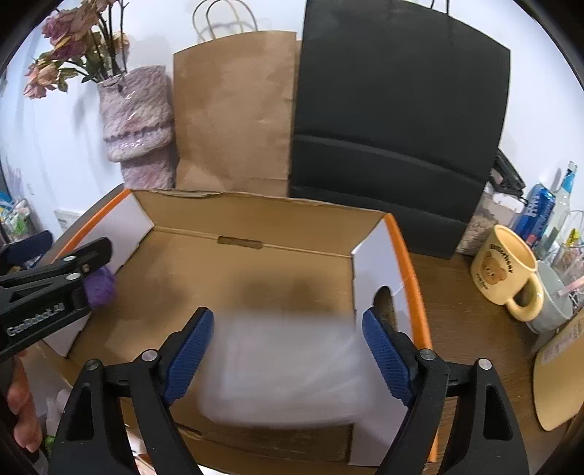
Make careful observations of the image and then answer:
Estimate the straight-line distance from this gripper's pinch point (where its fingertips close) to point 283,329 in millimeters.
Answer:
72

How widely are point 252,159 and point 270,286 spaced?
0.573 ft

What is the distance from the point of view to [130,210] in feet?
0.784

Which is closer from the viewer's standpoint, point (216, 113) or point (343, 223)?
point (343, 223)

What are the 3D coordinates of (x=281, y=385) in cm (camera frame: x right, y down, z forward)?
(-0.6, 10.7, 15.1)

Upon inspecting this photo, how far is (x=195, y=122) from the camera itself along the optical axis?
279 mm

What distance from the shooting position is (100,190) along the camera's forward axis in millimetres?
481

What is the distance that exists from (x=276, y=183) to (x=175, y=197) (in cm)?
13.7

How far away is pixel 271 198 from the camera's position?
0.746 ft

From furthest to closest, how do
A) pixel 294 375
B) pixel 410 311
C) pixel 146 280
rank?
pixel 146 280
pixel 294 375
pixel 410 311

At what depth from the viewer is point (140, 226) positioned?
25.7 cm

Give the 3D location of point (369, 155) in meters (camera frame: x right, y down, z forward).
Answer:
(0.089, -0.102, 0.222)

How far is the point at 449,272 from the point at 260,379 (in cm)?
27.5

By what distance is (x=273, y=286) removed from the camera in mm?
226

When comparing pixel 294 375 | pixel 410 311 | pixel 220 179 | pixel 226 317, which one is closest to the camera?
pixel 410 311

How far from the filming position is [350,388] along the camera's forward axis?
0.492 ft

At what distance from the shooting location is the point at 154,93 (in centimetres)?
23.4

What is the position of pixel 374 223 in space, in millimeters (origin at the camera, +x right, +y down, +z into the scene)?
(91, -26, 227)

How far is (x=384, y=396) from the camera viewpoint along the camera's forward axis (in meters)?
0.121

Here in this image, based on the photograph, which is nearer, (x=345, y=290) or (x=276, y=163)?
(x=345, y=290)

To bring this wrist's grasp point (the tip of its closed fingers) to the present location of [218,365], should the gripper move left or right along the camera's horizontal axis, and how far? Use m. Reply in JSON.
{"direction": "left", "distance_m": 0.059}

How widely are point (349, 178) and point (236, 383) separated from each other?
0.236 m

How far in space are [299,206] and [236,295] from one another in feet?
0.360

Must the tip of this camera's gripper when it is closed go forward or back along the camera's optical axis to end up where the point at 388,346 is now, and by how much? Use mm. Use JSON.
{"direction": "back", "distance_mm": 51}

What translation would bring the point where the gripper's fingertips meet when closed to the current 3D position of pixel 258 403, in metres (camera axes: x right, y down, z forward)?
(-0.024, 0.081, 0.009)

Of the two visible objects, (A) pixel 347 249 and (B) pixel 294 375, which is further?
(A) pixel 347 249

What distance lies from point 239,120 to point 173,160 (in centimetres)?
17.1
